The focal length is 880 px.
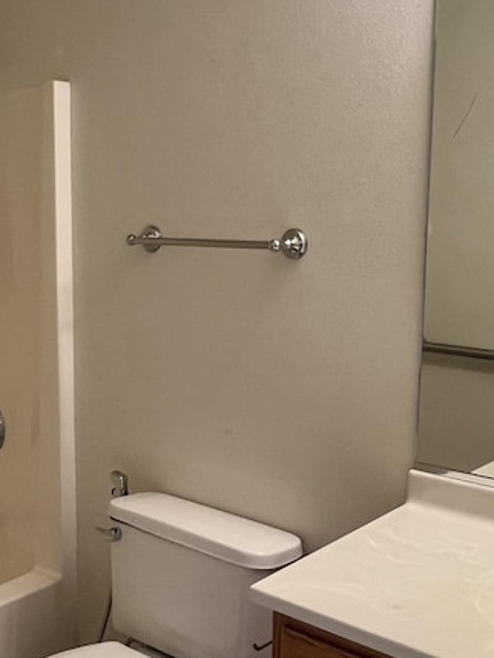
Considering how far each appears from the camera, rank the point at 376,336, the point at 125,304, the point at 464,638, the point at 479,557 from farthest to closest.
the point at 125,304 > the point at 376,336 > the point at 479,557 > the point at 464,638

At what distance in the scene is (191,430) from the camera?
2196 millimetres

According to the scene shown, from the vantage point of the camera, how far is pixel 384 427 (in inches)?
72.8

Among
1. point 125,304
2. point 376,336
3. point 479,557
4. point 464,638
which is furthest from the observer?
point 125,304

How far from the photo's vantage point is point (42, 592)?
2.41 m

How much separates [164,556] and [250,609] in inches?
9.7

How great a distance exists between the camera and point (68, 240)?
94.4 inches

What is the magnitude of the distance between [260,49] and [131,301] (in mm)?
711

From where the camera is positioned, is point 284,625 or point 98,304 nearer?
point 284,625

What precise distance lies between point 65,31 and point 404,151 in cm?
108

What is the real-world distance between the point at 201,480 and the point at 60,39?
124cm

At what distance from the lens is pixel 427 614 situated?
1337mm

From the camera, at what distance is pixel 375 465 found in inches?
73.8

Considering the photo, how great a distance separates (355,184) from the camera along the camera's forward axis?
1839mm

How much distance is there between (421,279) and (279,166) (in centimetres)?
41

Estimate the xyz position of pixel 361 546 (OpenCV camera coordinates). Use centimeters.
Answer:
(20, 39, 159)

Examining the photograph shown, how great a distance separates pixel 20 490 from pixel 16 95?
1150 millimetres

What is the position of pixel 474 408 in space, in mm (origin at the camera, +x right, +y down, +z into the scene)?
(432, 153, 1741)

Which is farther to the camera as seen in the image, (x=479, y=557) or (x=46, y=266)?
(x=46, y=266)

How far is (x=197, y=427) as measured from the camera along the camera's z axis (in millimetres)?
2183

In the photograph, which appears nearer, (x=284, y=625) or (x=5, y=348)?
(x=284, y=625)

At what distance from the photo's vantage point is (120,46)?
7.29ft

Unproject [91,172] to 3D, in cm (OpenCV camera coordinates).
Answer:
(-42, -42, 234)
